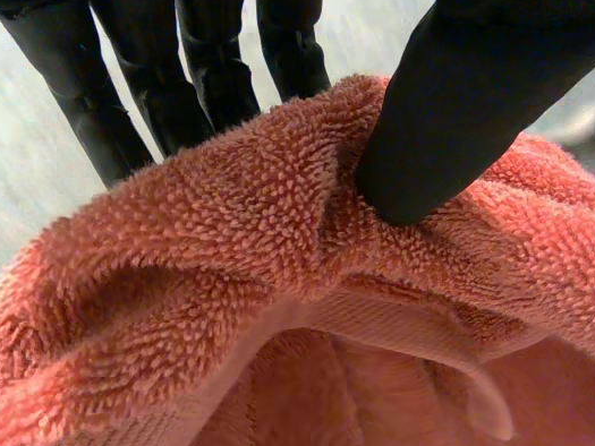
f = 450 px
[request] Estimate how far from the lens pixel (26, 207) is. (Unit: inches)
[reply] 22.7
[request] Estimate how far pixel (364, 18) lies from pixel (13, 74) in the physical scene. (Unit: inches)
[reply] 24.3
[request] How much farther off is pixel (364, 18) than pixel (65, 206) in inches?
[reply] 10.8
[request] Checking: how far is pixel (67, 131) from my camera right now in inches?
[reply] 24.2
[request] How far from the camera would you say pixel (13, 74) is in inches?
[reply] 23.5
